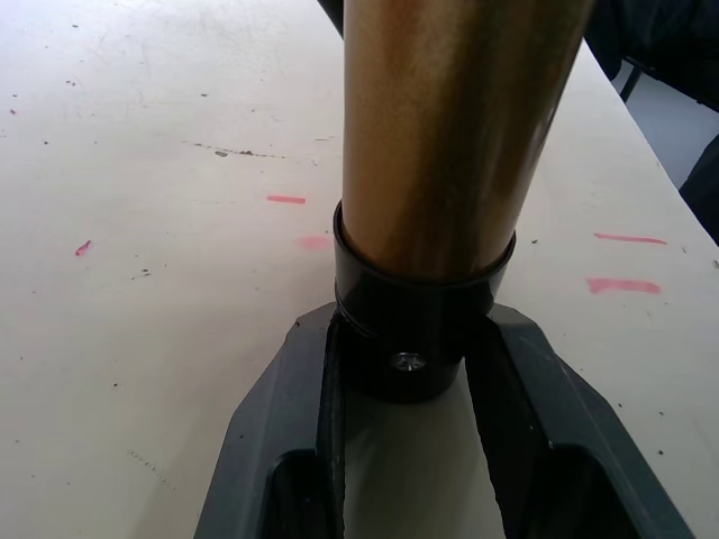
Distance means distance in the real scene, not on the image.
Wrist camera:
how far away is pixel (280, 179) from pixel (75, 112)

approximately 90 millimetres

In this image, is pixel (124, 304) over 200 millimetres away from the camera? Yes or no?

no

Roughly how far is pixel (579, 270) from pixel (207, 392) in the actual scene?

approximately 105 millimetres

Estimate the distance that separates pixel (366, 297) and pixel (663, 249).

approximately 113 millimetres

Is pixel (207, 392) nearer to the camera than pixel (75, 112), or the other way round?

pixel (207, 392)

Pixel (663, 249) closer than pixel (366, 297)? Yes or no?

no

